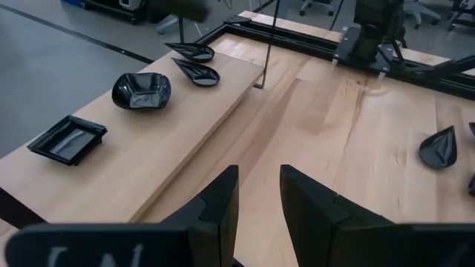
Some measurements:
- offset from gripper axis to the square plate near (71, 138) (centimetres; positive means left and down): 22.6, 5.2
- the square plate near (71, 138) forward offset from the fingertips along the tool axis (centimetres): 18.9
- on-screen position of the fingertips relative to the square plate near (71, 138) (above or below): below
